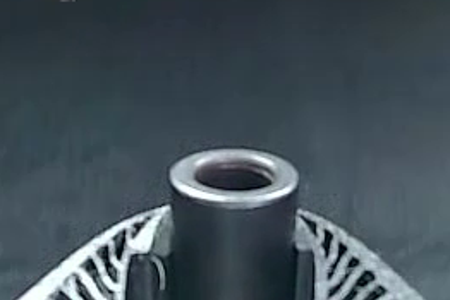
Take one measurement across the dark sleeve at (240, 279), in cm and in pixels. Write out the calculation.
Physical size ~ 2.0 cm
Edges: (167, 276), (294, 282)
Size in the image = sqrt((294 - 167)**2 + (282 - 276)**2) = 127 px
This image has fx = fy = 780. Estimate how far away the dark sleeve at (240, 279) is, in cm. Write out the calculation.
Distance from the camera = focal length * physical size / size in the image = 780 * 2.0 / 127 = 12.3 cm
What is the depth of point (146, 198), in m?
0.277
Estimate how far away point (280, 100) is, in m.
0.317
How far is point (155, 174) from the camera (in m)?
0.285
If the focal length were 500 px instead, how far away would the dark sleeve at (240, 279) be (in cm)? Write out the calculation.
Distance from the camera = focal length * physical size / size in the image = 500 * 2.0 / 127 = 7.9 cm
